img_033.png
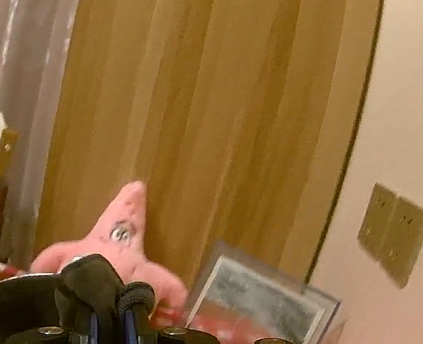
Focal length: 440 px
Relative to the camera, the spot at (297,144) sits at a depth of 0.74 metres.
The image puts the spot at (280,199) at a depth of 0.76 metres.
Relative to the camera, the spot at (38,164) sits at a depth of 1.57 metres.
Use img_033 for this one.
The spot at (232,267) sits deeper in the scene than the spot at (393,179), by 0.09 metres.
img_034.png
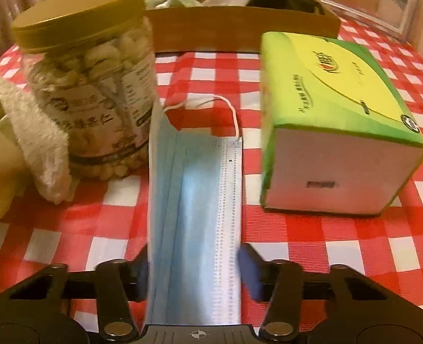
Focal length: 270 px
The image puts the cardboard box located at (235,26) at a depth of 0.30 metres.
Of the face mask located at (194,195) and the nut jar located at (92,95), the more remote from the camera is the face mask.
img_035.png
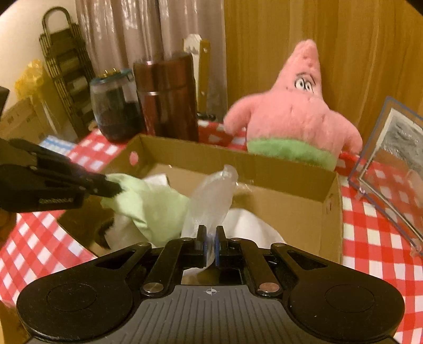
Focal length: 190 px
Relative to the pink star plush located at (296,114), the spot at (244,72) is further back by 0.12 metres.
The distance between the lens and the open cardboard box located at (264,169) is 0.28 metres.
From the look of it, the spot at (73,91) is 1.50 metres from the camera.
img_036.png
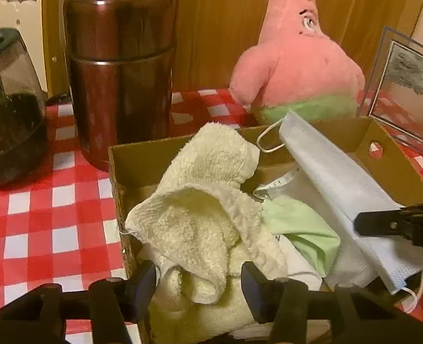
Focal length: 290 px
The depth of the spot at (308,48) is 0.31 metres.
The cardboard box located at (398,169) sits 0.31 metres from the camera.
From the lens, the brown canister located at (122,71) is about 0.24 metres away.
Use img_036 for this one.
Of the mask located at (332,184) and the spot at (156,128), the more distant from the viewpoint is the spot at (156,128).
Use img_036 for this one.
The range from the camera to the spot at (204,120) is 0.39 metres.
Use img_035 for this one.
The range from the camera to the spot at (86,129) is 1.71 metres.
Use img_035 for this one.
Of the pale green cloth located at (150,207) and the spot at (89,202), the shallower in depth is the pale green cloth located at (150,207).
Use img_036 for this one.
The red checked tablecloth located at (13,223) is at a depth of 0.25 metres.
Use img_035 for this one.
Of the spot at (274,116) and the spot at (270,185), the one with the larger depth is the spot at (270,185).
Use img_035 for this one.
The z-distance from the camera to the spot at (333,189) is 0.23 metres.
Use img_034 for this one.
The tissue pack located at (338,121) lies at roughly 0.12 metres from the camera.
